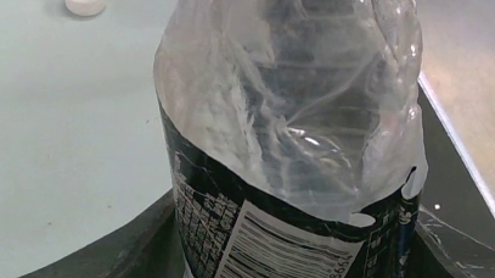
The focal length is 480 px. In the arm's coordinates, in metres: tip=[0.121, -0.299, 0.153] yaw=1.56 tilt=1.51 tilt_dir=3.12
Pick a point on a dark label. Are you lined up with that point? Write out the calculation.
Dark label: pixel (294, 276)
Going straight down, the gripper lands at: (289, 196)
Gap right in the picture: about -0.005 m
Gap up in the picture: about -0.039 m
Picture right, in the arm's axes = (cos(yaw), sin(yaw)) = (cos(1.56), sin(1.56)) = (0.011, 1.000)
Picture up, in the arm's axes = (-sin(yaw), cos(yaw)) = (-1.000, 0.011)
Move = gap right * picture right + gap up * picture up = -0.005 * (0.011, 1.000) + (-0.039) * (-1.000, 0.011) = (0.039, -0.005) m
Target = tip + move = (0.121, -0.299) + (0.039, -0.005) = (0.160, -0.304) m
Length of the move = sqrt(0.039^2 + (-0.005)^2) = 0.039 m
Lined up (within 0.02 m)? 0.039 >= 0.02, so no
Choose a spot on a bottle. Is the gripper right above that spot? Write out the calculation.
Bottle: pixel (286, 72)
Going straight down, the gripper lands at: (289, 196)
Gap right in the picture: about -0.013 m
Gap up in the picture: about -0.015 m, after correcting for the viewing angle (in raw pixels, the point is above the landing spot)
Picture right, in the arm's axes = (cos(yaw), sin(yaw)) = (cos(1.56), sin(1.56)) = (0.011, 1.000)
Picture up, in the arm's axes = (-sin(yaw), cos(yaw)) = (-1.000, 0.011)
Move = gap right * picture right + gap up * picture up = -0.013 * (0.011, 1.000) + (-0.015) * (-1.000, 0.011) = (0.015, -0.013) m
Target = tip + move = (0.121, -0.299) + (0.015, -0.013) = (0.136, -0.312) m
Length of the move = sqrt(0.015^2 + (-0.013)^2) = 0.01985 m
Lined up (within 0.02 m)? 0.01985 < 0.02, so yes
